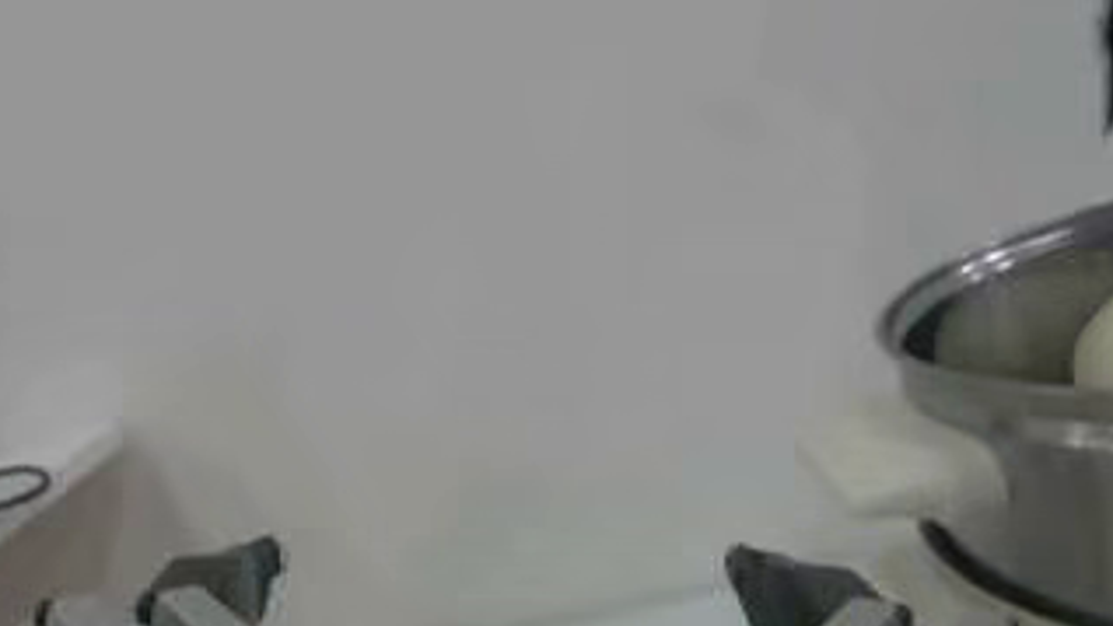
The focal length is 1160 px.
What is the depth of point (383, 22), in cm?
74.8
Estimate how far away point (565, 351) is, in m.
0.756
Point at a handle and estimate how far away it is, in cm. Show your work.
Pixel: (890, 456)
Opposite edges: (799, 456), (992, 456)
Span in pixels = 992 - 799 = 193 px
Real span: about 6.4 cm
Depth = focal length * real span / span in pixels = 1160 * 6.4 / 193 = 38.5 cm
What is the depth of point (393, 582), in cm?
78.9
